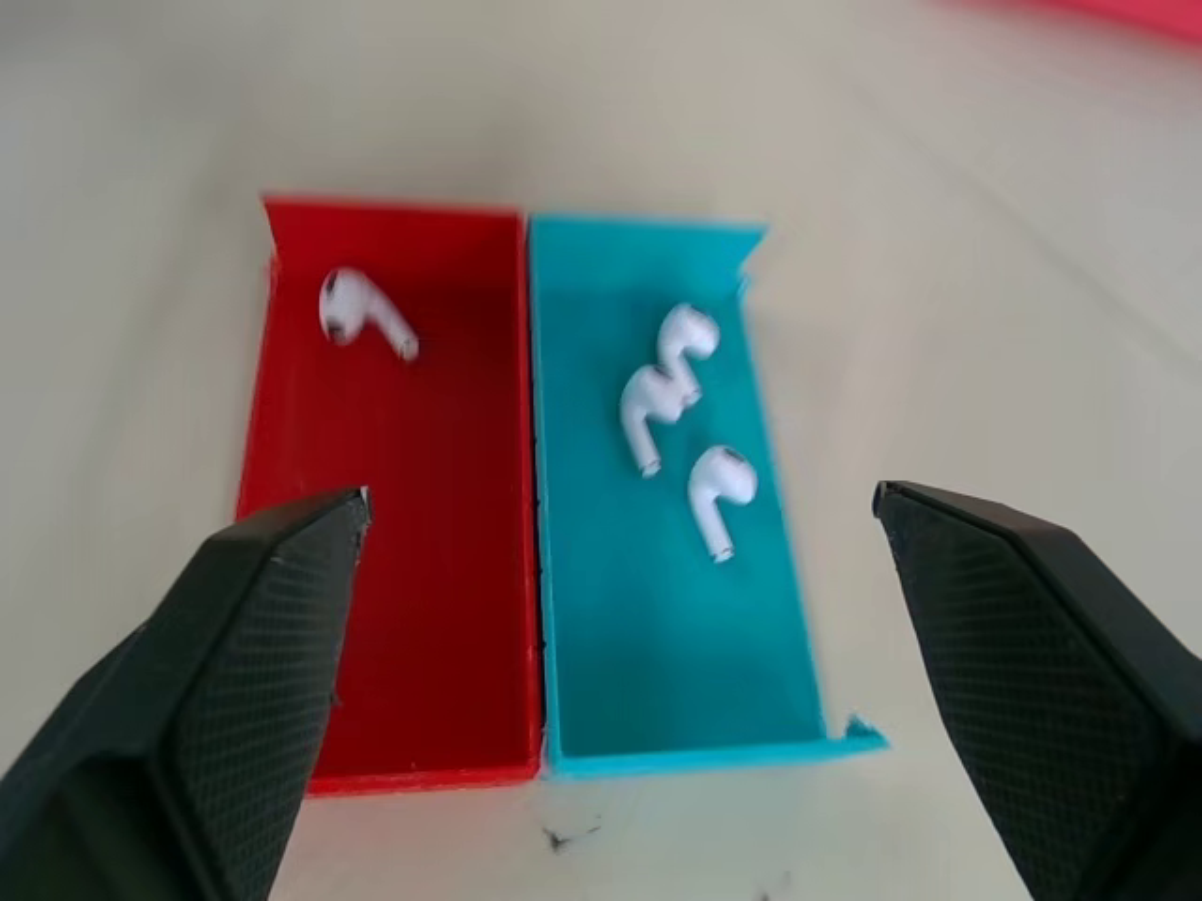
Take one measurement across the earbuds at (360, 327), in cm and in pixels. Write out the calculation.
True span ≈ 2.0 cm
Opposite edges: (343, 345), (390, 298)
Span in pixels = √((390 - 343)² + (345 - 298)²) = 66 px
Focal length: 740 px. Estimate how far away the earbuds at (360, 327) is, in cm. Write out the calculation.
Distance from the camera = focal length × true span / span in pixels = 740 × 2.0 / 66 = 22.4 cm
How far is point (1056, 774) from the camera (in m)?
0.066
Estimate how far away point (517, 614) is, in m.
0.194
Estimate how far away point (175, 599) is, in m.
0.066
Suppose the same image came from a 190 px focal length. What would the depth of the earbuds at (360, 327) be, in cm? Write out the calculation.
Distance from the camera = focal length × true span / span in pixels = 190 × 2.0 / 66 = 5.8 cm
